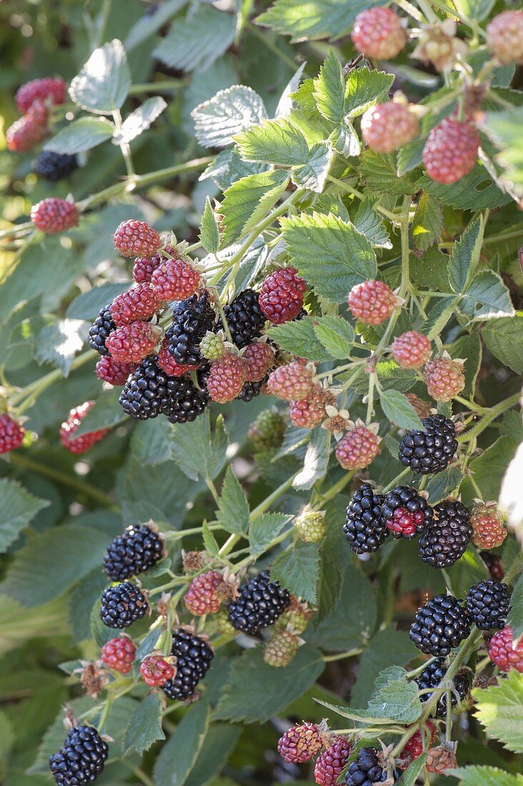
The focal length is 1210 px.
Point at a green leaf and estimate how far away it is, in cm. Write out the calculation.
Pixel: (266, 685)
Opposite edges: (215, 712), (321, 659)
Apparent size = sqrt((321 - 215)^2 + (712 - 659)^2) = 119 px
Physical size ≈ 5.3 cm
Depth = focal length * physical size / apparent size = 1210 * 5.3 / 119 = 53.9 cm
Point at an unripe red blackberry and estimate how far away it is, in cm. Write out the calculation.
Pixel: (451, 151)
Opposite edges: (437, 182), (463, 122)
Apparent size = sqrt((463 - 437)^2 + (182 - 122)^2) = 65 px
Physical size ≈ 1.9 cm
Depth = focal length * physical size / apparent size = 1210 * 1.9 / 65 = 35.4 cm
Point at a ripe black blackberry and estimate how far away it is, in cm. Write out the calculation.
Pixel: (187, 664)
Opposite edges: (179, 700), (193, 635)
Apparent size = sqrt((193 - 179)^2 + (700 - 635)^2) = 66 px
Physical size ≈ 2.6 cm
Depth = focal length * physical size / apparent size = 1210 * 2.6 / 66 = 47.7 cm
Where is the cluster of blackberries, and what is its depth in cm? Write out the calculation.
Pixel: (408, 523)
Opposite edges: (346, 511), (471, 535)
Apparent size = sqrt((471 - 346)^2 + (535 - 511)^2) = 127 px
Physical size ≈ 4.3 cm
Depth = focal length * physical size / apparent size = 1210 * 4.3 / 127 = 41.0 cm
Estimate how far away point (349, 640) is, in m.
0.547
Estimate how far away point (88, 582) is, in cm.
58.8
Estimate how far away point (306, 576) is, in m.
0.462
